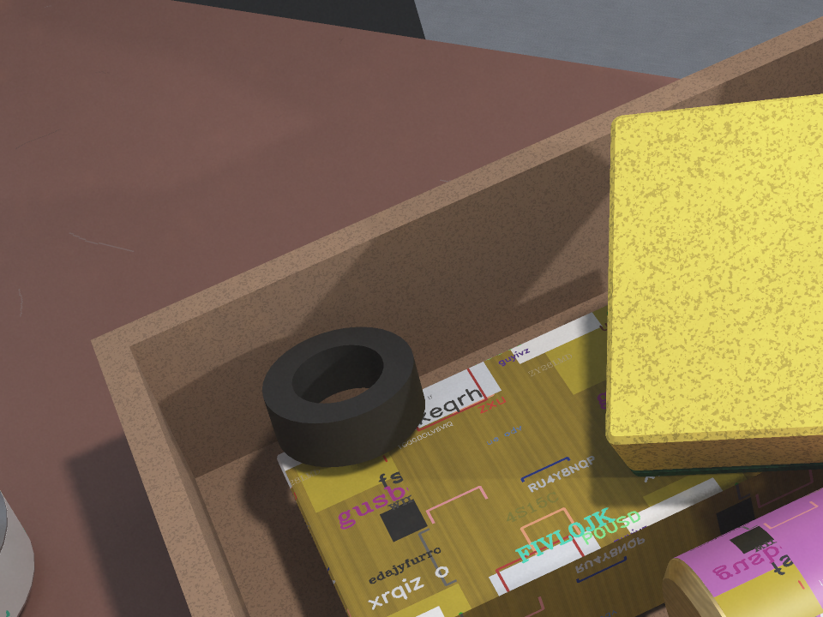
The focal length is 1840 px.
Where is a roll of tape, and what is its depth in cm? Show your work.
Location: (351, 419)
Edges: (270, 418), (417, 376)
Apparent size = sqrt((417 - 270)^2 + (418 - 376)^2) = 153 px
Real size: about 5.1 cm
Depth = focal length * real size / apparent size = 1840 * 5.1 / 153 = 61.3 cm
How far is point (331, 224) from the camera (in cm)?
77.8
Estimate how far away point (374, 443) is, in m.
0.611
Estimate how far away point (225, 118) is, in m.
0.851
